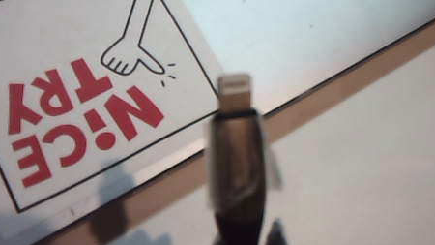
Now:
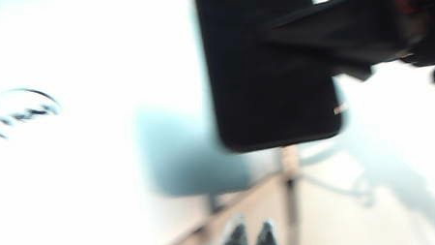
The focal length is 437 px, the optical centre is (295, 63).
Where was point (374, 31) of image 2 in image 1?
out of view
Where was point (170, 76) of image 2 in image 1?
out of view
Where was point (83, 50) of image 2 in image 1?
out of view
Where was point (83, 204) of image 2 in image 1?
out of view
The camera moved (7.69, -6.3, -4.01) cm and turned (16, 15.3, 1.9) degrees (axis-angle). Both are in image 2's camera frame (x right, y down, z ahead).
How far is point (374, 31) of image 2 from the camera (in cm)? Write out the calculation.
Match in image 1: out of view, so can't triangulate
Depth ≈ 26.9 cm
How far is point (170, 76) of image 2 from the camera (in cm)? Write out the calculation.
Match in image 1: out of view, so can't triangulate
Depth ≈ 34.6 cm
